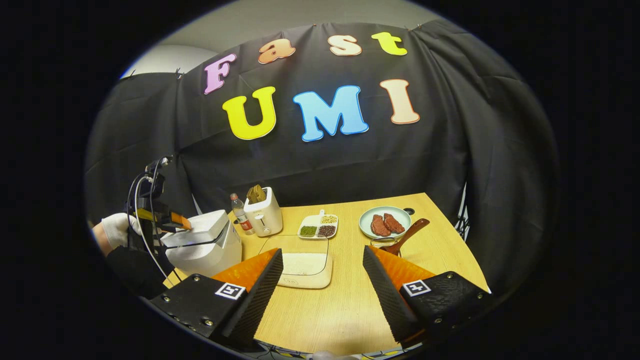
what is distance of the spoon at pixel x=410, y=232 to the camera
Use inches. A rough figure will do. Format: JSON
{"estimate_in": 13}
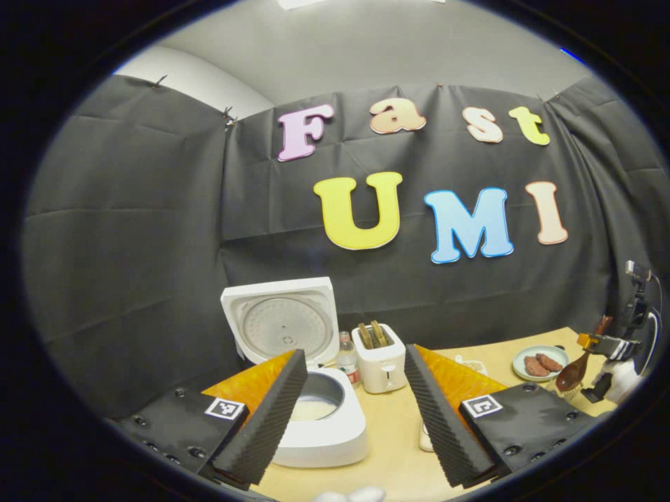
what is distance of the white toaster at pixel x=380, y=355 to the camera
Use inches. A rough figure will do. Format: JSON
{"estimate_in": 21}
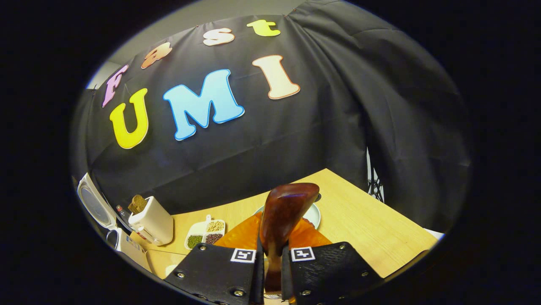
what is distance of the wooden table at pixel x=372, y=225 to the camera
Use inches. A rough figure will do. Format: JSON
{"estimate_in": 8}
